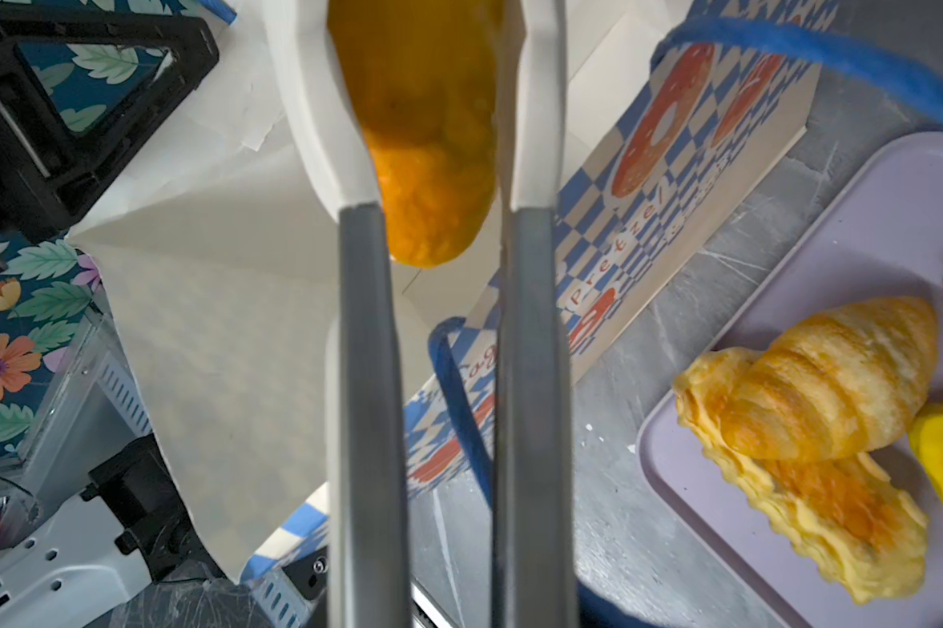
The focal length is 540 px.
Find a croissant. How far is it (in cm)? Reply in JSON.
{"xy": [828, 398], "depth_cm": 27.2}
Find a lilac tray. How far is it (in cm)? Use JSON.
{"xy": [920, 211], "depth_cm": 32.4}
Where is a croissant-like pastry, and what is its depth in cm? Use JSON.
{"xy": [850, 521], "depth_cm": 28.9}
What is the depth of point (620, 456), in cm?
38.0
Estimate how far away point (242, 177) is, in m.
0.24
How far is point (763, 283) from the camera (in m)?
0.34
